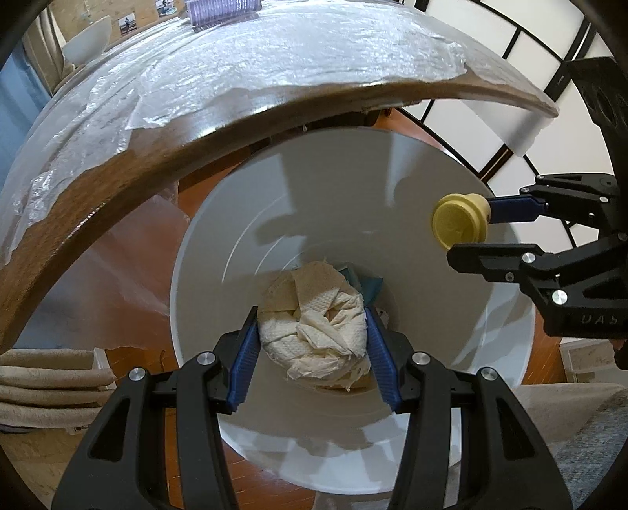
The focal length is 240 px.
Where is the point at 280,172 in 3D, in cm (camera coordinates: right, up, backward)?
(-2.4, 6.1, -16.9)

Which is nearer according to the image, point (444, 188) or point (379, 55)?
point (379, 55)

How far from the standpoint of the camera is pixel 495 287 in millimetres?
183

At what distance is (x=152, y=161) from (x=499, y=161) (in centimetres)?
136.3

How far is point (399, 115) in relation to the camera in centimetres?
120.1

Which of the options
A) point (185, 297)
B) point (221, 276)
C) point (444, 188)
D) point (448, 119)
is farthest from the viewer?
point (448, 119)

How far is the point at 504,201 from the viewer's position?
0.12 meters

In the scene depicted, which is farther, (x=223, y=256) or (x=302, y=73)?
(x=223, y=256)

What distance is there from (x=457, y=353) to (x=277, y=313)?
19.6 centimetres

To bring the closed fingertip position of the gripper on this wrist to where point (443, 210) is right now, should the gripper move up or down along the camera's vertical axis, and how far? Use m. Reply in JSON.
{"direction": "up", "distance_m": 0.060}

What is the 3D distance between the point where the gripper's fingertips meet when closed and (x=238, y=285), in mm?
63

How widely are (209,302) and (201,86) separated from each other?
12.2cm

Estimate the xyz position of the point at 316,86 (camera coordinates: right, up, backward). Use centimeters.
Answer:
(0.2, 6.3, -7.4)

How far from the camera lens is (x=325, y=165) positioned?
0.18 metres

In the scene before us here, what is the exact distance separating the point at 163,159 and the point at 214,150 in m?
0.02

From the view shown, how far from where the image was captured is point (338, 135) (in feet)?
0.56

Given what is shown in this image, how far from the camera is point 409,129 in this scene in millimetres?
1147

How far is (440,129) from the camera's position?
1.08 meters

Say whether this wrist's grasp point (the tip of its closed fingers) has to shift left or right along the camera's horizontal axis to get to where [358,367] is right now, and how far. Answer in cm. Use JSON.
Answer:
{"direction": "right", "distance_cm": 2.2}

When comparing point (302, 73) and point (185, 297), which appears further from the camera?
point (185, 297)

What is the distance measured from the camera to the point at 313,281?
11.0 cm

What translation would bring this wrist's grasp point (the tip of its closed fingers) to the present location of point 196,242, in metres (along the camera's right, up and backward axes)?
(-0.074, 0.043, -0.012)

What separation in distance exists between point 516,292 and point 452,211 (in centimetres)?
13.3

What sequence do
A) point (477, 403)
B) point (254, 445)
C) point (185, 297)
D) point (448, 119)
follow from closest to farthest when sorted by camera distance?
point (477, 403), point (254, 445), point (185, 297), point (448, 119)

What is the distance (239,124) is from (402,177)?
16.1 cm

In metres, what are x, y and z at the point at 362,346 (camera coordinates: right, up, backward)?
(0.021, -0.038, -0.094)

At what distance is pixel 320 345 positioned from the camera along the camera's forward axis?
0.09m
